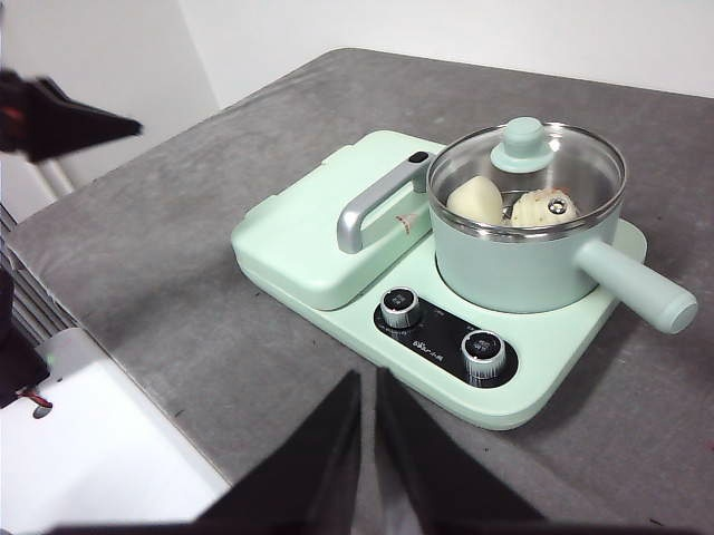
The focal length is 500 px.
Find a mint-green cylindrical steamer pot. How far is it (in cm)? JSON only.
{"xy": [504, 268], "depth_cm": 39.3}
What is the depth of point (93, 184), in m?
0.863
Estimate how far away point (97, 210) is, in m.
0.795
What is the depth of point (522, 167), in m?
0.396
